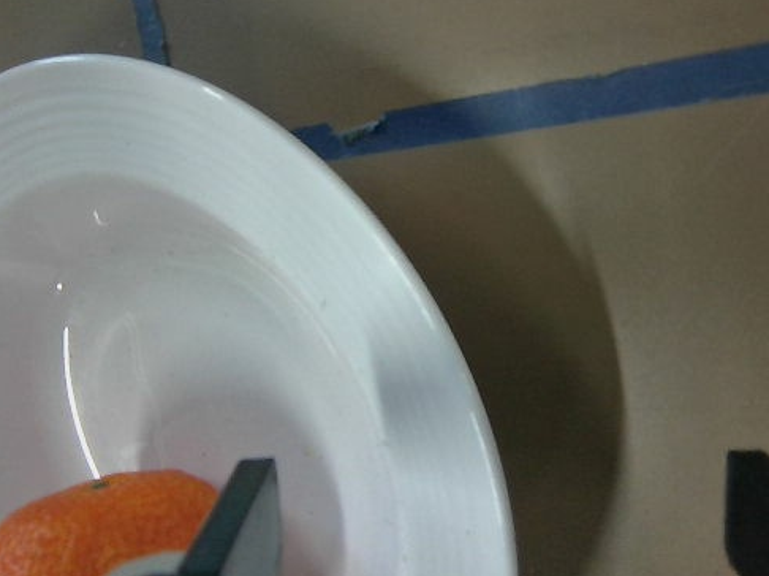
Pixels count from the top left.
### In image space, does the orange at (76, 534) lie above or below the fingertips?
In the picture, the orange at (76, 534) is below the fingertips.

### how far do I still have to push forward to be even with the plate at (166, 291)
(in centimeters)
5.4 centimeters forward.

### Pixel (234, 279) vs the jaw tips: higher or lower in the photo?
Pixel (234, 279) is higher in the photo.

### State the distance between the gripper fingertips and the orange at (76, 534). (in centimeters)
10.9 centimeters from the fingertips.

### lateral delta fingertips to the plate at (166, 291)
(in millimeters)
From here, 91 millimeters to the left.

